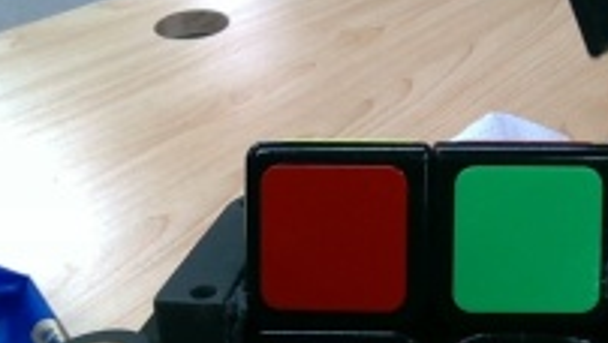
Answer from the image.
[request] Please report the distance between the lens and the spot at (546, 136). Measure in inches. A rough figure will do. Digits only.
[reply] 13
[request] Let me know the depth of the spot at (410, 130). Measure in inches. A rough figure will do. Digits only.
[reply] 14
[request] Looking at this photo, what's the depth of the spot at (495, 67)? Measure in inches. A rough figure will do. Digits only.
[reply] 16
[request] Not the pixel distance, the real one: how far is the spot at (260, 73) from the spot at (495, 67)? Measure in inches. A rough figure will do. Digits only.
[reply] 6
[request] Judging by depth only, is the spot at (130, 242) nearer to the viewer than the spot at (260, 73)? Reply YES or NO.
[reply] YES
[request] Distance of the spot at (495, 4) from the lens? Measure in inches. A rough figure will do. Digits only.
[reply] 19
